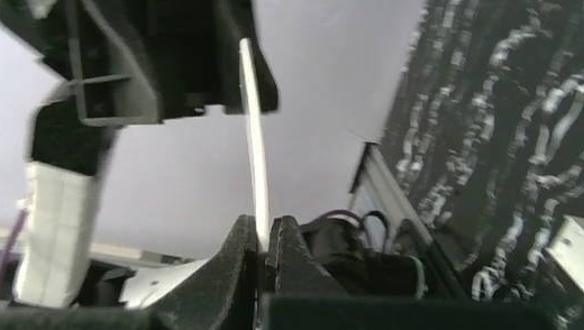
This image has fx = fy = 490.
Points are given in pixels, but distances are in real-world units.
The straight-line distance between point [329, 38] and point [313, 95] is 9.1 centimetres.
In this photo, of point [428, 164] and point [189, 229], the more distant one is point [189, 229].
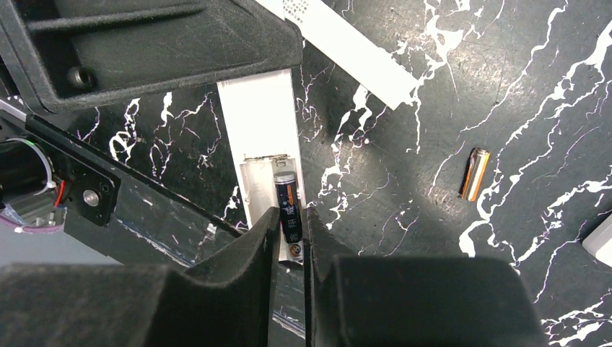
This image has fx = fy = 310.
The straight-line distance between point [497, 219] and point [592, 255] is 7.0 centimetres.
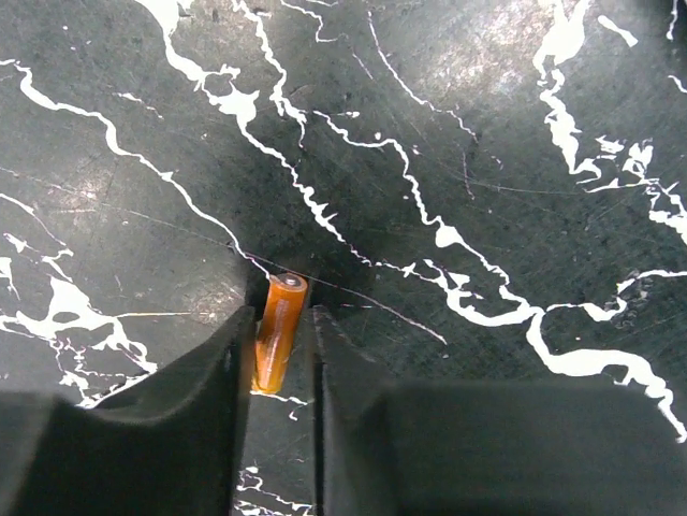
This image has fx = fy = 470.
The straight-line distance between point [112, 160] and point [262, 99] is 4.6 centimetres.
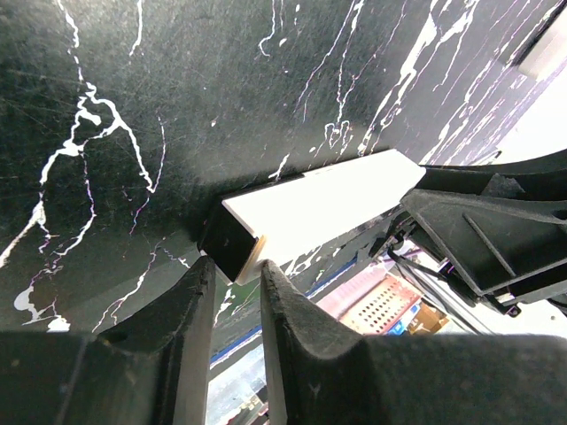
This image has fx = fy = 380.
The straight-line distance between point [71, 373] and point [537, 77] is 40.0 centimetres.
